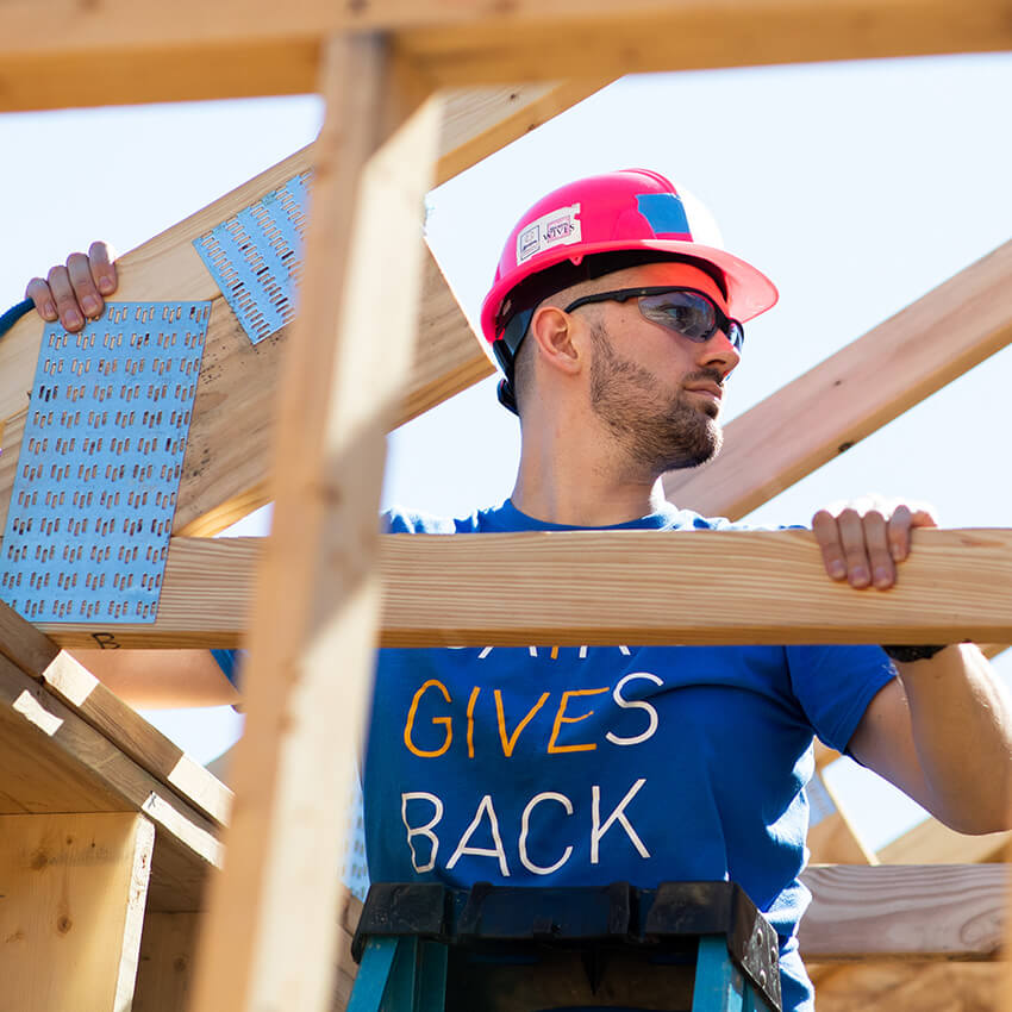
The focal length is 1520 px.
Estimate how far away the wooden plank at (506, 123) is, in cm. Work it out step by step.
Edges: (434, 185), (611, 79)
True size ≈ 36.9 cm
Size in the image = √((611 - 434)² + (185 - 79)²) = 206 px
Depth = focal length × true size / size in the image = 1520 × 36.9 / 206 = 272.3 cm
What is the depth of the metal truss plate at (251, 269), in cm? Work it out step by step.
Edges: (193, 246), (310, 174)
True size ≈ 22.8 cm
Size in the image = √((310 - 193)² + (246 - 174)²) = 137 px
Depth = focal length × true size / size in the image = 1520 × 22.8 / 137 = 253.0 cm
